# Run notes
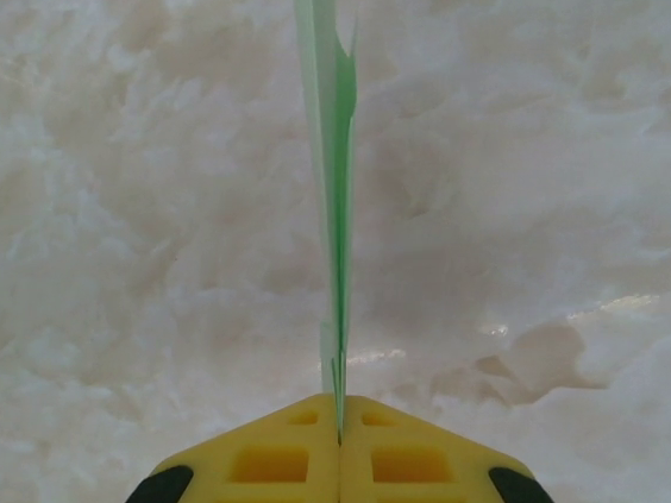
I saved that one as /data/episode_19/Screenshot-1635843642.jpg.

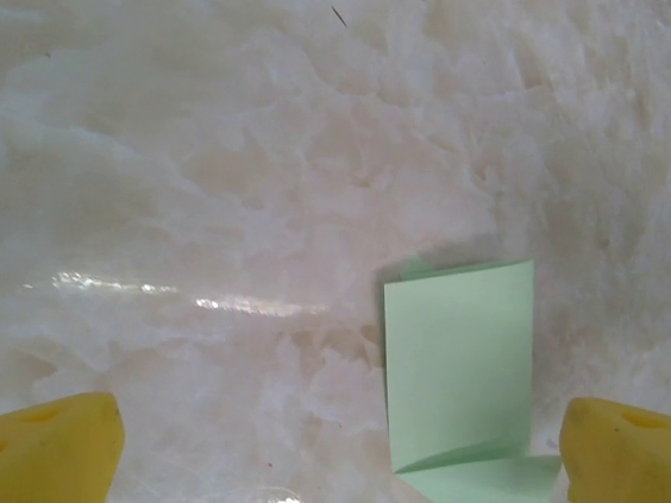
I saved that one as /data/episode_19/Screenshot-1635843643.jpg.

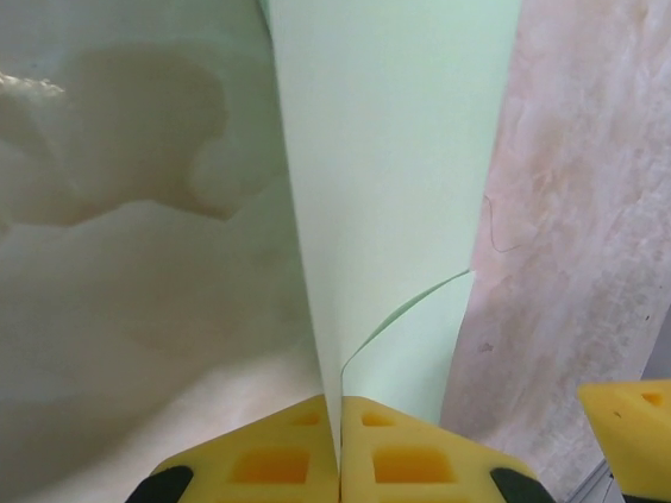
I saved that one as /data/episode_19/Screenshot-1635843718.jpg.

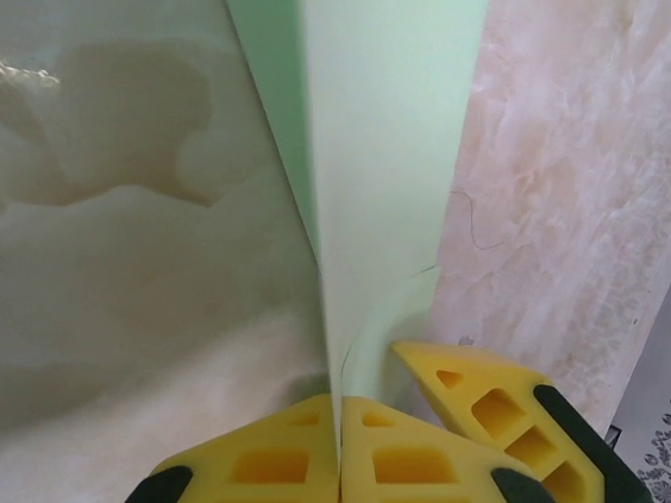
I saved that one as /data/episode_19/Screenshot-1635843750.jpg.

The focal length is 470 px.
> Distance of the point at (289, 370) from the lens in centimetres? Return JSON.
{"value_cm": 12.7}
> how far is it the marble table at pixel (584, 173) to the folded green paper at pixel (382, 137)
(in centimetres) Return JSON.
{"value_cm": 15.0}
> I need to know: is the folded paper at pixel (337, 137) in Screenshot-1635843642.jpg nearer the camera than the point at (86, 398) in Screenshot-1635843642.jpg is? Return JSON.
{"value": true}
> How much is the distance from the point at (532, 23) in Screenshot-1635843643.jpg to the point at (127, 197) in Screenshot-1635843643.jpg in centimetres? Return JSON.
{"value_cm": 27.2}
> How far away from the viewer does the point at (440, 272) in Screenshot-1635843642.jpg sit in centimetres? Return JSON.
{"value_cm": 19.4}
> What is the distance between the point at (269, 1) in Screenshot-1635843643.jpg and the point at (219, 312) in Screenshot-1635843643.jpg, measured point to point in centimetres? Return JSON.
{"value_cm": 12.6}
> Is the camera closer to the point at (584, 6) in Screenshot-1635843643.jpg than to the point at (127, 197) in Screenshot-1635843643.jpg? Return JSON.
{"value": false}
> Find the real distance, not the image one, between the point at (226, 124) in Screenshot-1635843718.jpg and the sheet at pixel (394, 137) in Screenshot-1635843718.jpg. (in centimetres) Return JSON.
{"value_cm": 4.4}
